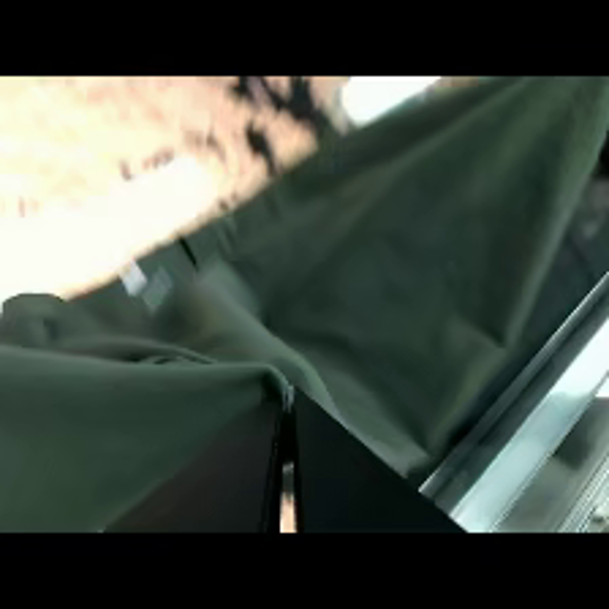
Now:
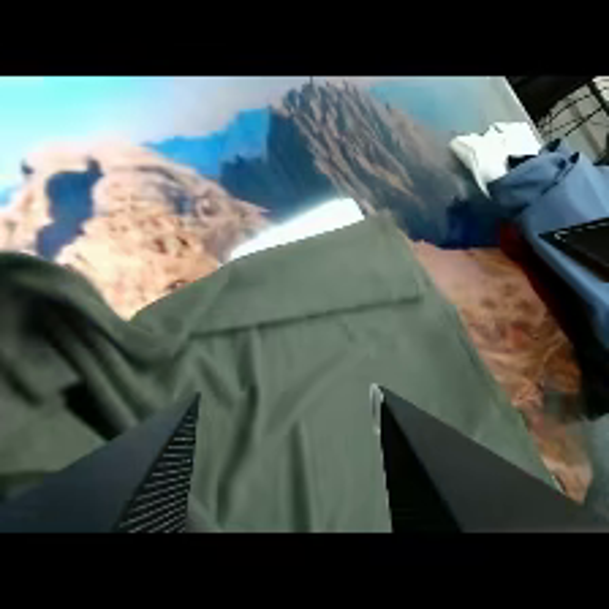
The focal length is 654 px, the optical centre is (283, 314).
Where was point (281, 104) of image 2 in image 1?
out of view
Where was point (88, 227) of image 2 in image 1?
out of view
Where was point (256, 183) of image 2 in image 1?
out of view
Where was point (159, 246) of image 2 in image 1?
out of view
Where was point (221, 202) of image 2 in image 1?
out of view
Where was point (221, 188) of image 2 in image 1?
out of view
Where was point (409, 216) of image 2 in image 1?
out of view
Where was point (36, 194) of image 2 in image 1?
out of view
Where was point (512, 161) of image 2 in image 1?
out of view
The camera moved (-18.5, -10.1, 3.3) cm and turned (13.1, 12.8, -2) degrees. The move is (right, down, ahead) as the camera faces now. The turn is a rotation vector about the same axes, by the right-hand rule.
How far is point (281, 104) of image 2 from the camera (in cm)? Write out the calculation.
Same point in image 1: out of view, so can't triangulate
Depth by eye ≈ 58.4 cm
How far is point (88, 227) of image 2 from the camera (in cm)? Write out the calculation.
Same point in image 1: out of view, so can't triangulate
Depth by eye ≈ 40.1 cm
